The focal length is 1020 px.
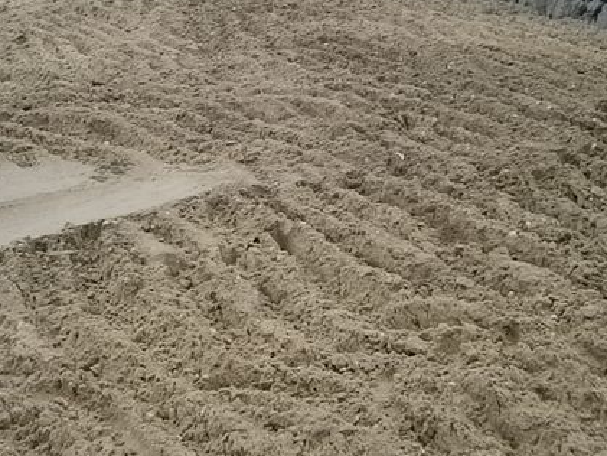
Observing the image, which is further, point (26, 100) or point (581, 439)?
point (26, 100)

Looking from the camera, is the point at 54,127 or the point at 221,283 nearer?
the point at 221,283

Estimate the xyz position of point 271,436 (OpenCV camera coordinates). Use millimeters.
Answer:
(-88, 584, 2973)

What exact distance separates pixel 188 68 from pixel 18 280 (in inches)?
109

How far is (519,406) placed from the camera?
9.80 ft

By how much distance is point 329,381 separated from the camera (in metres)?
3.20

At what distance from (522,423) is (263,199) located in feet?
6.04

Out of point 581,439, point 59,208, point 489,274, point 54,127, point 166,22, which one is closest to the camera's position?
point 581,439

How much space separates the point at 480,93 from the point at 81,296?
2464 mm

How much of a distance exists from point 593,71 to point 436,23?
5.22ft

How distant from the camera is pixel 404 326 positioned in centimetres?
347

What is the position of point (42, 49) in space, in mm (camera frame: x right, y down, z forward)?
(-1879, -1286, 7343)

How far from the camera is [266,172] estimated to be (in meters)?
4.77

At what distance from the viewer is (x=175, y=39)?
7.23m

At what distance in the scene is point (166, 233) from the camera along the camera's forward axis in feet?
14.0

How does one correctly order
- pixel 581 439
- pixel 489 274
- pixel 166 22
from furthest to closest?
1. pixel 166 22
2. pixel 489 274
3. pixel 581 439

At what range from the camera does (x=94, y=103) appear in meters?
5.94

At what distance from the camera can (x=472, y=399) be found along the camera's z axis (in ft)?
10.0

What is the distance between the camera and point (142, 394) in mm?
3230

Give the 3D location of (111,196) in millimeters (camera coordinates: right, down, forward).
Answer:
(-878, -147, 4730)

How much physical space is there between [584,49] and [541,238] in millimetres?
2680

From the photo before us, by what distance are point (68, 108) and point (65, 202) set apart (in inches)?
50.9

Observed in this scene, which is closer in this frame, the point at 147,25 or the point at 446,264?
the point at 446,264
